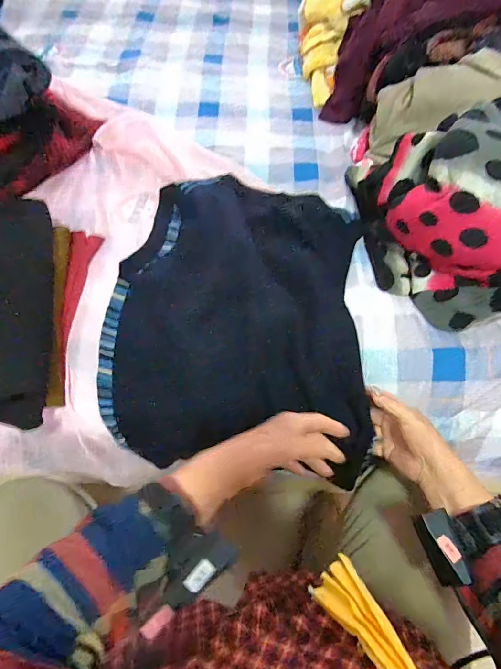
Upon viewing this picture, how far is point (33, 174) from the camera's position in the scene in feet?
2.273

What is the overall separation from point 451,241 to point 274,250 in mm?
251

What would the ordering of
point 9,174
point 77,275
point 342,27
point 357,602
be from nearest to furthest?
point 357,602, point 77,275, point 9,174, point 342,27

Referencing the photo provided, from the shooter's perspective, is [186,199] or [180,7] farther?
[180,7]

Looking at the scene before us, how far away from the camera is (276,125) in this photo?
2.685 feet

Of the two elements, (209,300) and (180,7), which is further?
(180,7)

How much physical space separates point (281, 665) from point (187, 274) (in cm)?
50.9

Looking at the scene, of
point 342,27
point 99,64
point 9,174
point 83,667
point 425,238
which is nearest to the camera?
point 83,667

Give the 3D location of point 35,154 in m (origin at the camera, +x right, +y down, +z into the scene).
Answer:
(-0.376, -0.310, 0.682)

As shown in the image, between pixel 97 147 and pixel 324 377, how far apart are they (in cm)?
61.5

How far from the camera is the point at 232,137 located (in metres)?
0.792

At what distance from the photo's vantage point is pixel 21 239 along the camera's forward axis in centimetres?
71.0

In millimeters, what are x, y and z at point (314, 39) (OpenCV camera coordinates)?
(140, -644, 882)

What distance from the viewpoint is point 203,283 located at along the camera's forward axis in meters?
0.608

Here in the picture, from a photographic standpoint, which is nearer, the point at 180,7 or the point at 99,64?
the point at 99,64

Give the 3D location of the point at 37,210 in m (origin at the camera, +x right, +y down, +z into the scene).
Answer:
(-0.392, -0.224, 0.711)

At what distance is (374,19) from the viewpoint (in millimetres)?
721

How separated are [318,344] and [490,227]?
0.257m

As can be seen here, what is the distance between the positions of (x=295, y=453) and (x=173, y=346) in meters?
0.263

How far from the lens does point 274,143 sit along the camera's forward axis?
0.784m

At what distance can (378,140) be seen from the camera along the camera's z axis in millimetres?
700

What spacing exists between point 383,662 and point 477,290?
0.445 meters

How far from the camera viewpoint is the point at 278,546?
809mm
